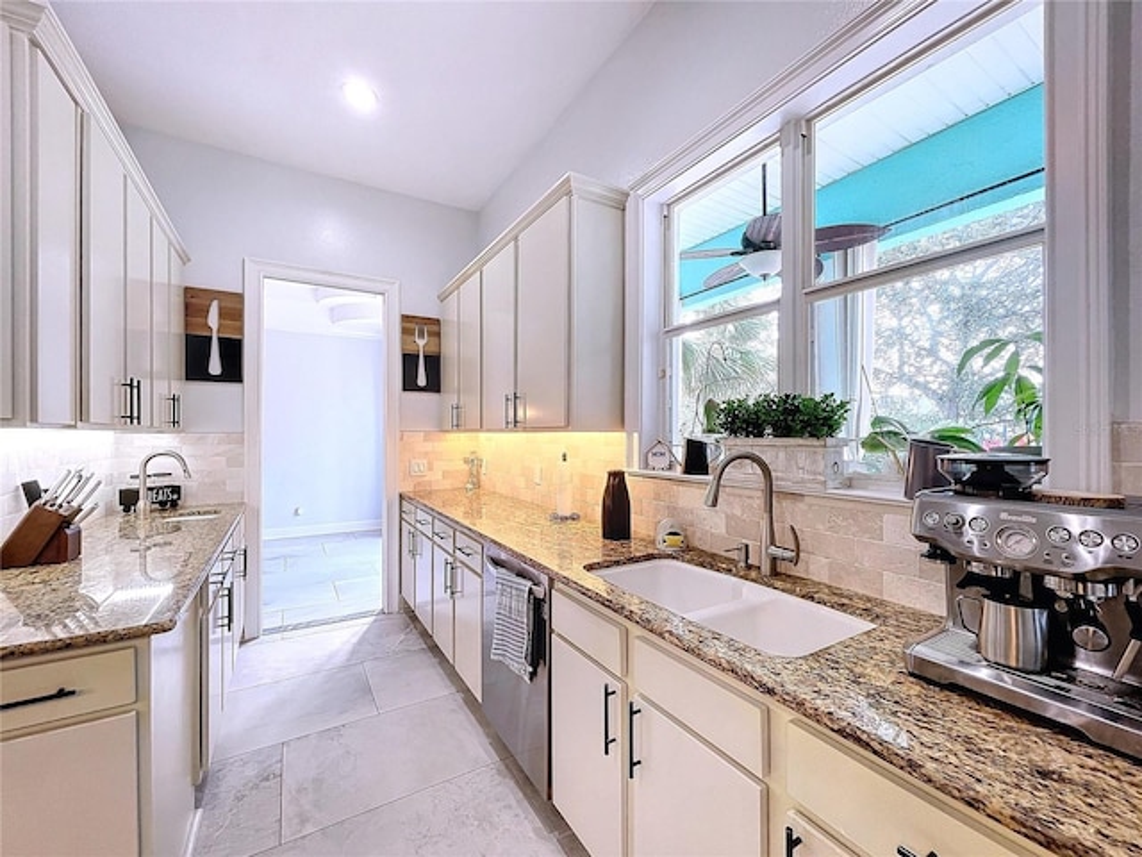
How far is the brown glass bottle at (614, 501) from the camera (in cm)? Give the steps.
Edges: (615, 469), (616, 541)
Actual size ≈ 30.1 cm
Size in the image = sqrt((616 - 615)^2 + (541 - 469)^2) = 72 px
Focal length ≈ 490 px
Distance = focal length * actual size / size in the image = 490 * 30.1 / 72 = 204.8 cm
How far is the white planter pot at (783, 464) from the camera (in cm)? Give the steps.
Edges: (723, 452), (845, 453)
Actual size ≈ 36.9 cm
Size in the image = sqrt((845 - 723)^2 + (453 - 452)^2) = 122 px
Distance = focal length * actual size / size in the image = 490 * 36.9 / 122 = 148.2 cm
